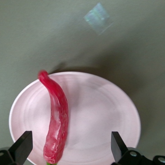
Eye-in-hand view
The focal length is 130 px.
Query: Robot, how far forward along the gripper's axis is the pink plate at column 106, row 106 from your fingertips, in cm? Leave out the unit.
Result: 3.7
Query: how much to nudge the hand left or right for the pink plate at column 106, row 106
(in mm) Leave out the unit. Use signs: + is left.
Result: -49
